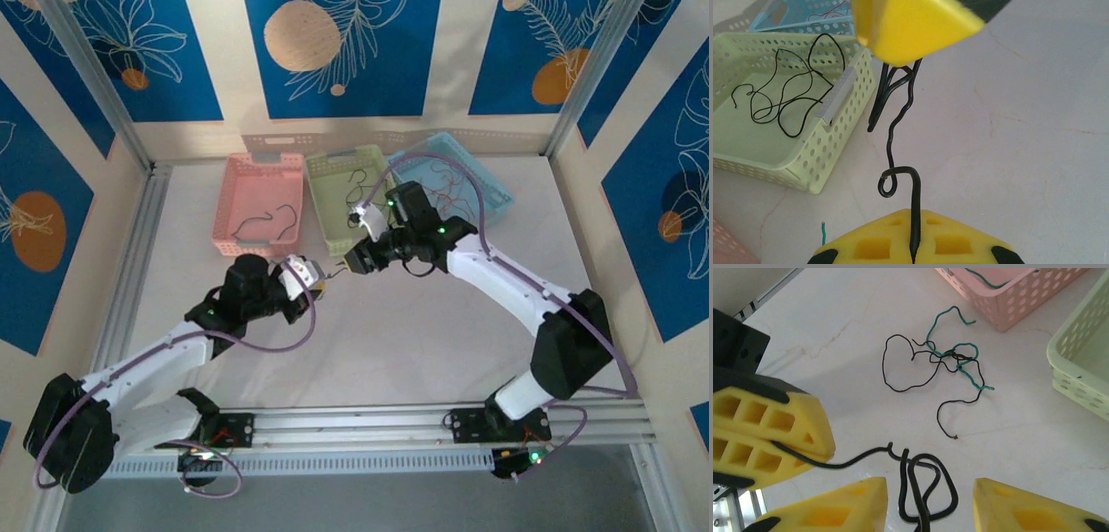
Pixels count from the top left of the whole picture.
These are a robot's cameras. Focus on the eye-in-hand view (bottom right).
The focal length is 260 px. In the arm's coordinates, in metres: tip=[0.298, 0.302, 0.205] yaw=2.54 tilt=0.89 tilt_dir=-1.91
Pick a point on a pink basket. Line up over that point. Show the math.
Pink basket: at (1035, 280)
Where the gripper would land: (987, 497)
Error right in the image ≈ 0.068 m
Error up in the image ≈ 0.195 m
Image right, in the arm's axes = (cos(yaw), sin(yaw)) = (cos(2.54), sin(2.54)) = (-0.824, 0.566)
Image up, in the arm's axes = (-sin(yaw), cos(yaw)) = (-0.566, -0.824)
Move = error right * image right + error up * image up = 0.068 * (-0.824, 0.566) + 0.195 * (-0.566, -0.824) = (-0.166, -0.122) m
Goal = tip + move = (0.298, 0.302) + (-0.166, -0.122) = (0.132, 0.180) m
Distance to move = sqrt((-0.166)^2 + (-0.122)^2) = 0.206 m
Already lined up (within 0.02 m)? 0.206 >= 0.02, so no
